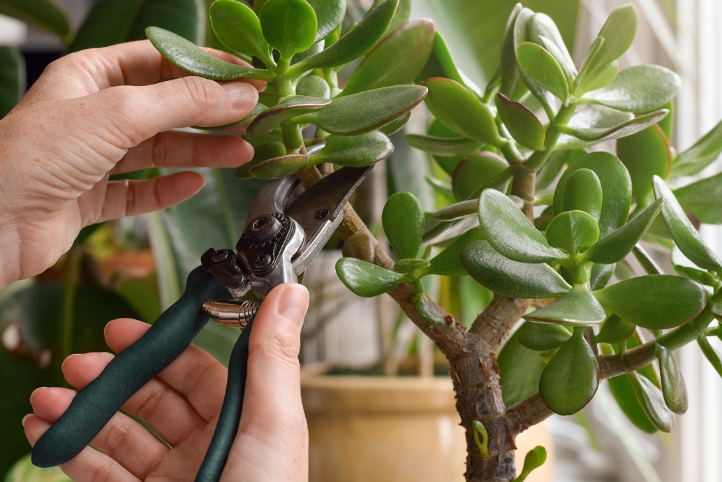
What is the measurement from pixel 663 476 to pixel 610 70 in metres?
0.99

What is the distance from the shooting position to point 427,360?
43.0 inches

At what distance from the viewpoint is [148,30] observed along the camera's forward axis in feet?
1.24

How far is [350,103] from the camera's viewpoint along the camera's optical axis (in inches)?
15.0

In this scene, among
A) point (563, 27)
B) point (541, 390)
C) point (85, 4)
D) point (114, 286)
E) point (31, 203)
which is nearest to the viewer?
point (541, 390)

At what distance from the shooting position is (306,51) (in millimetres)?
421

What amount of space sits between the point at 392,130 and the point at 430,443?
0.52m

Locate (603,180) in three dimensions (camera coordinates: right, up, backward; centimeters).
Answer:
(14, 3, -38)

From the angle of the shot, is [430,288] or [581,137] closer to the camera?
[581,137]

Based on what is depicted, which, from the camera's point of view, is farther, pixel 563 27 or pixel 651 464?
pixel 651 464

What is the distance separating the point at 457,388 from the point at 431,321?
0.17ft

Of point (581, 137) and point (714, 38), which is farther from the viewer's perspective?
point (714, 38)

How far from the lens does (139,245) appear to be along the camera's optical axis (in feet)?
7.48

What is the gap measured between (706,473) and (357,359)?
84 centimetres

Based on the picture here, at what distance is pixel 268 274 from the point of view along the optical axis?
40 cm

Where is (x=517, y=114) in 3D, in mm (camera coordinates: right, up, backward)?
(87, 70, -374)

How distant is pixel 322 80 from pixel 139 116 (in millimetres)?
116

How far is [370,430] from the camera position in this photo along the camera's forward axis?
0.88 metres

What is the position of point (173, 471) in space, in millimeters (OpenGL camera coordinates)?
(-127, -157, -469)

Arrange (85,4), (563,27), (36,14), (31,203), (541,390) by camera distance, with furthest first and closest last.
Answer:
(85,4)
(36,14)
(563,27)
(31,203)
(541,390)

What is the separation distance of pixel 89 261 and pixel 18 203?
81 centimetres

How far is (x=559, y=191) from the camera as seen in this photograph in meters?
0.38

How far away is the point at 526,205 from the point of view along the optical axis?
0.43 metres
